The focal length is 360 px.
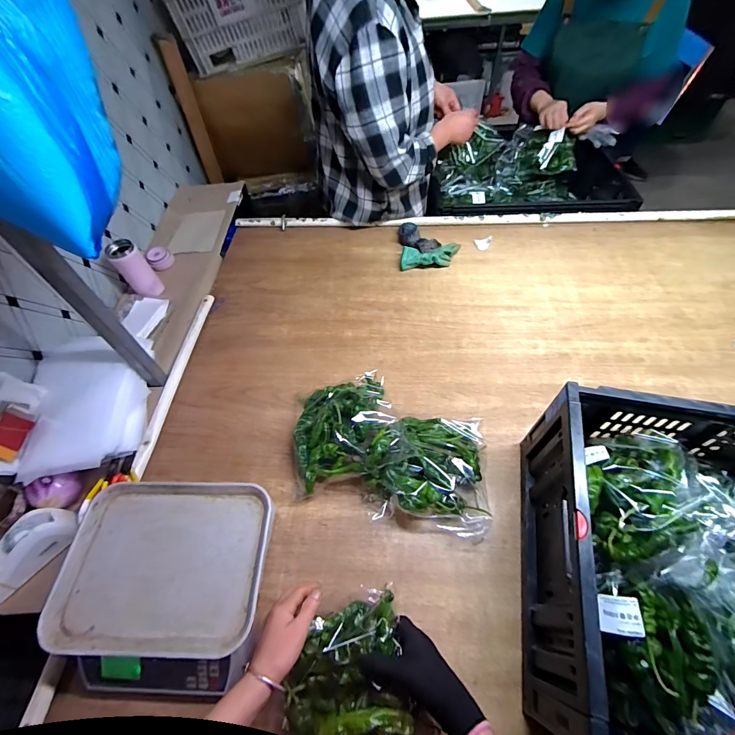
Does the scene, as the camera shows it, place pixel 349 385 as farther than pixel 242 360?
No

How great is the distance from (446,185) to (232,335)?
0.841m

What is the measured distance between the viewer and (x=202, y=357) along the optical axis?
85.5 cm

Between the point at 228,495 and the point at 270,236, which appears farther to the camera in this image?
the point at 270,236

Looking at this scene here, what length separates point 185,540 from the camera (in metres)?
0.543

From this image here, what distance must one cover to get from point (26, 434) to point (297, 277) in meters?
0.672

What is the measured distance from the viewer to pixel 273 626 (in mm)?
477

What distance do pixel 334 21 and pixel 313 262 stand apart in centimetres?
51.6

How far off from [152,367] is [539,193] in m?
1.335

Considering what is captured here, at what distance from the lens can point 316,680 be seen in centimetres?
47.0

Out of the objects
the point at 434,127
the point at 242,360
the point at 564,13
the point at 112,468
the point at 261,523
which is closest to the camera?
the point at 261,523

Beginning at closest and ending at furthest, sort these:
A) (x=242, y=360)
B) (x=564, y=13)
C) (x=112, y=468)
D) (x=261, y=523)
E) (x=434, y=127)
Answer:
(x=261, y=523), (x=112, y=468), (x=242, y=360), (x=434, y=127), (x=564, y=13)

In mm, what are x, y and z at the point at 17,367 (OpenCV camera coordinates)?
(-700, -1, 721)

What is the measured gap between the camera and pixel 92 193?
373mm

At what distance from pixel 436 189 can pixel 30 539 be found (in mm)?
1282

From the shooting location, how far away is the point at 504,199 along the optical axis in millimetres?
1288

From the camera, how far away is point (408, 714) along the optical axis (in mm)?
454

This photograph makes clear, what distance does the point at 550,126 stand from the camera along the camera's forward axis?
117.5 cm

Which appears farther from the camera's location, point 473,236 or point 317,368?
point 473,236

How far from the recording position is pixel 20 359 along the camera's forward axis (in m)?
0.724

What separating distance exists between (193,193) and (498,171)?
1102 millimetres

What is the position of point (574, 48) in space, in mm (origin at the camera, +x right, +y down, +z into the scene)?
(653, -1008, 1138)

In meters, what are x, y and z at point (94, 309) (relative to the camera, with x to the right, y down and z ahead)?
(-0.476, -0.102, 0.628)
